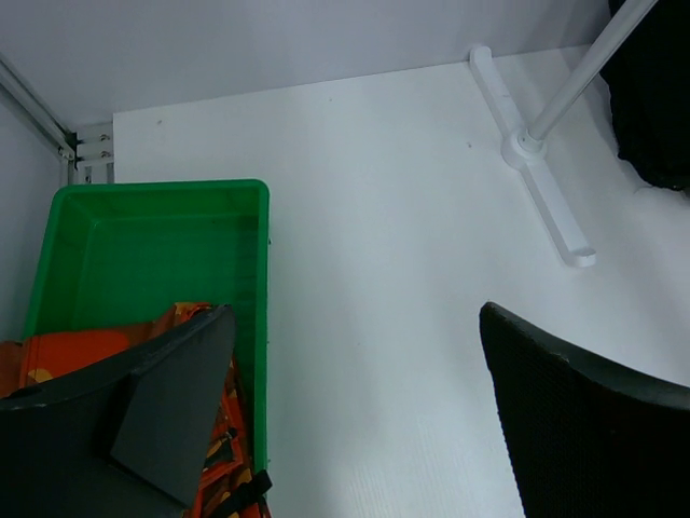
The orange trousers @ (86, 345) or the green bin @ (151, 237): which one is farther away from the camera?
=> the green bin
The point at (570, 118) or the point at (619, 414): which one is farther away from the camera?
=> the point at (570, 118)
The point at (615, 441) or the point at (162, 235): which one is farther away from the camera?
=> the point at (162, 235)
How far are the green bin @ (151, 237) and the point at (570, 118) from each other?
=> 62.1 centimeters
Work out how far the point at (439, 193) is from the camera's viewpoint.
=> 57.2 centimeters
